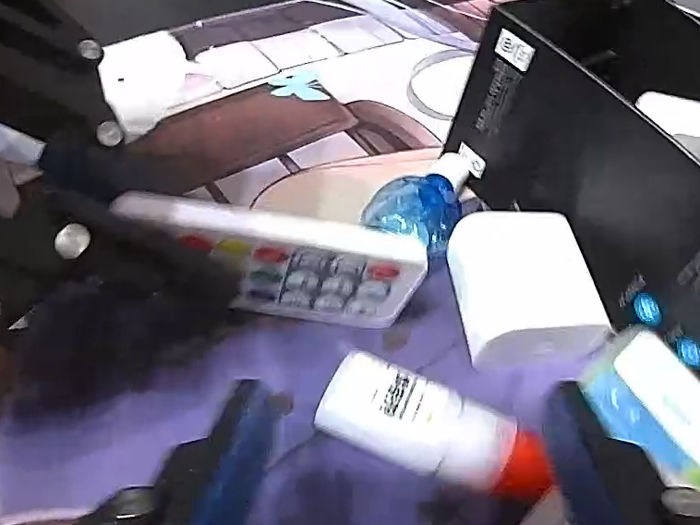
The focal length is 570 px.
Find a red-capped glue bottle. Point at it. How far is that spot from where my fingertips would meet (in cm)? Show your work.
Where the fingertips would meet: pixel (413, 408), depth ≈ 12.9 cm
Red-capped glue bottle: pixel (428, 425), depth ≈ 13.8 cm
Forward = object depth - fingertip depth = 13.8 - 12.9 = 0.9 cm
Right of the fingertips ≈ 0.4 cm
Down from the fingertips ≈ 0.7 cm
Distance = √(forward² + right² + down²) = √(0.9² + 0.4² + 0.7²) = 1.2 cm
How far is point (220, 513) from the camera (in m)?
0.078
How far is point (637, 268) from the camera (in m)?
0.175
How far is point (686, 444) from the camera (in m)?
0.150
